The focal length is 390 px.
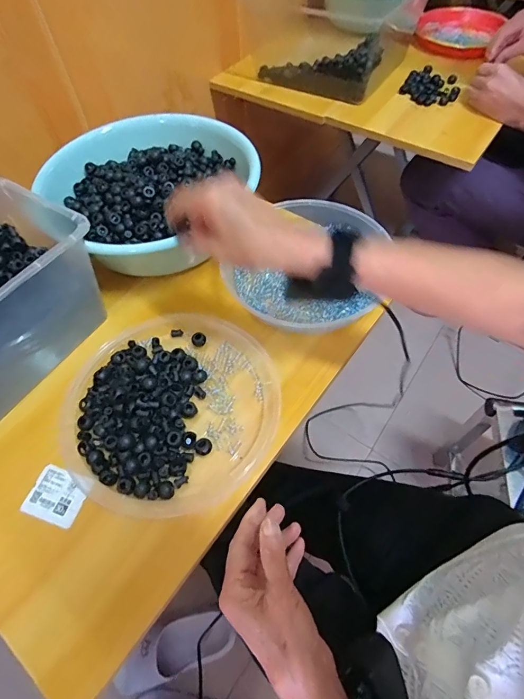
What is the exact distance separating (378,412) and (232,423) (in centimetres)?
60.3

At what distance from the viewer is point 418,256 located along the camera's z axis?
12.25 inches

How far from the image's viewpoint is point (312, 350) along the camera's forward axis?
0.482 metres

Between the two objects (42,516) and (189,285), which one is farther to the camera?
(189,285)

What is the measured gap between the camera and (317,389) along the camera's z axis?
1.510 ft

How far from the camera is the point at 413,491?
1.652 ft

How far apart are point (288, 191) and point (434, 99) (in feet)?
1.506

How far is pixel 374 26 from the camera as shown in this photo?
0.887 metres

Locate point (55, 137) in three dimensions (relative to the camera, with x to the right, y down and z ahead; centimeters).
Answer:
(-33.7, -34.5, 63.6)

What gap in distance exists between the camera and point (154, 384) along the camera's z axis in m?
0.426

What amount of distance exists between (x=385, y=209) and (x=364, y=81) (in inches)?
15.82

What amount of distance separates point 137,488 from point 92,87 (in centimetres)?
65.8

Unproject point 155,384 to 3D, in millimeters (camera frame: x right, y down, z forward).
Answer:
(-116, 38, 426)

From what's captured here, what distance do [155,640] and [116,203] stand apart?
74.4 cm

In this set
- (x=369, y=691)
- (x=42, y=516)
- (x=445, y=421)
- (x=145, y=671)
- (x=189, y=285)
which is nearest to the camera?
(x=369, y=691)

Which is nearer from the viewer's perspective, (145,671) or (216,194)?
(216,194)

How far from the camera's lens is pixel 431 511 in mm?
484

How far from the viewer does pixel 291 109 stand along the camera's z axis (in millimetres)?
788

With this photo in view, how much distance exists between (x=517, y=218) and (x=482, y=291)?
56.6cm

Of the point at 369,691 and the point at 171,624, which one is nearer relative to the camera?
the point at 369,691

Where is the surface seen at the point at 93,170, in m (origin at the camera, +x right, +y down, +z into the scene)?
(-0.254, -0.269, 0.588)

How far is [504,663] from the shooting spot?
278mm

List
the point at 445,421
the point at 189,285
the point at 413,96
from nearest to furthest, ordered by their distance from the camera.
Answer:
the point at 189,285 < the point at 413,96 < the point at 445,421
